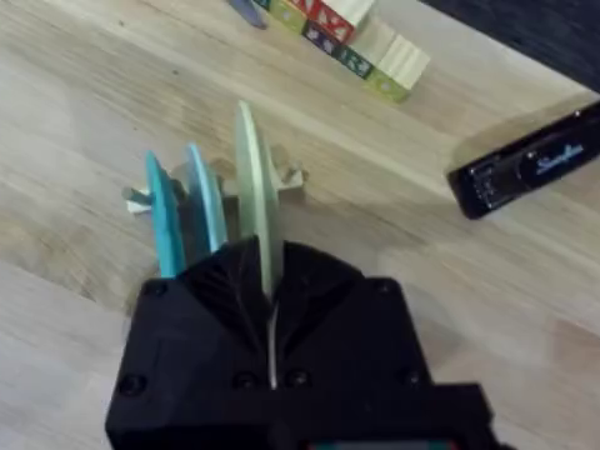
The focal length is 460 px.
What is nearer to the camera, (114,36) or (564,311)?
(114,36)

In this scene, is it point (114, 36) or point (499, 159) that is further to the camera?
point (499, 159)

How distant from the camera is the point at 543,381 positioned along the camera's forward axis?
0.375 m

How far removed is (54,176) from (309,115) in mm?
194

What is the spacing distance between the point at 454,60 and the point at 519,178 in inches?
4.72

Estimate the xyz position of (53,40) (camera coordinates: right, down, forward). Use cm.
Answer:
(-18.1, -13.6, 32.1)

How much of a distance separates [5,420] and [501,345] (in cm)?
37.1

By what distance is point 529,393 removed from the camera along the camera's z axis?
14.70 inches

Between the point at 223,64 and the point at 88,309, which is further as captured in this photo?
the point at 223,64

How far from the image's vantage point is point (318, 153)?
0.351 m

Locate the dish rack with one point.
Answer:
(279, 183)

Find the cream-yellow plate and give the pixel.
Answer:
(251, 175)

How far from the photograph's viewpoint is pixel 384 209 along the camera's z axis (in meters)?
0.359

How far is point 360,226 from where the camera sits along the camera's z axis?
1.165 ft

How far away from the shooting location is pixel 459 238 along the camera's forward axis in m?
0.368

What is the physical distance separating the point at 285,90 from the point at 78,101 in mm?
154

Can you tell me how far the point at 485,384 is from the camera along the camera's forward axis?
0.368 meters

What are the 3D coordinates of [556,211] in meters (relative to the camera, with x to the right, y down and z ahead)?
(0.205, -0.011, 0.382)

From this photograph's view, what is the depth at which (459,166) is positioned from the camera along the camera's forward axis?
0.369m
